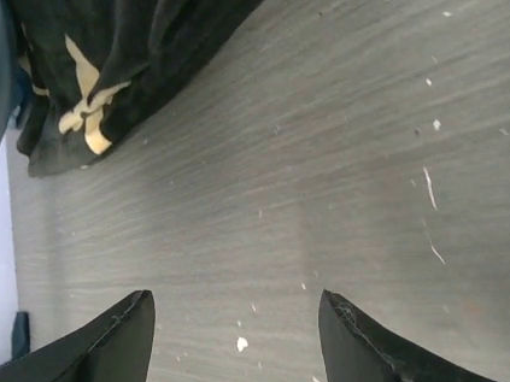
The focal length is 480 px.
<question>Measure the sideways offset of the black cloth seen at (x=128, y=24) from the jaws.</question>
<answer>Left 7.4 cm.</answer>
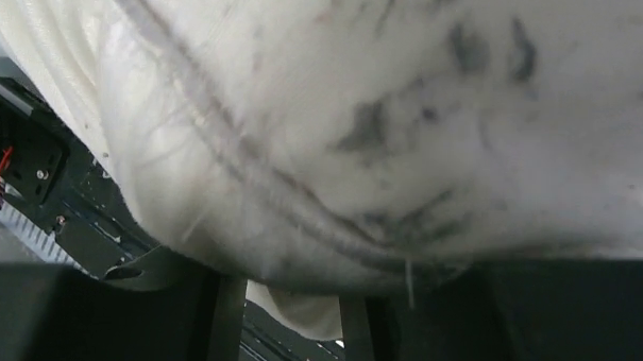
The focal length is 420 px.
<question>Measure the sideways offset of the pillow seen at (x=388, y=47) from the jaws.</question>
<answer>Right 1.4 cm.</answer>
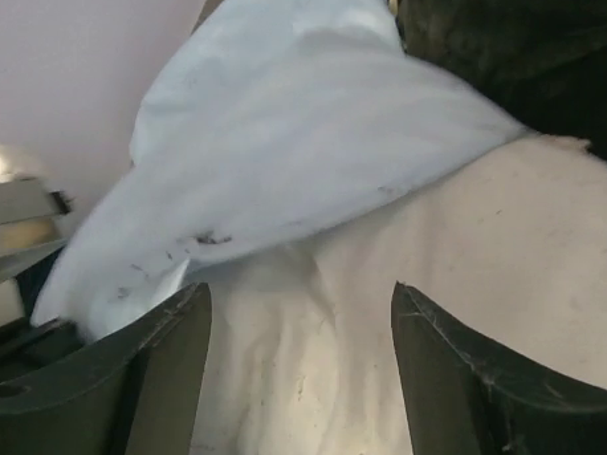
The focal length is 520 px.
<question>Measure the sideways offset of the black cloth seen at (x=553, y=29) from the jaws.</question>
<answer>Right 16.6 cm.</answer>
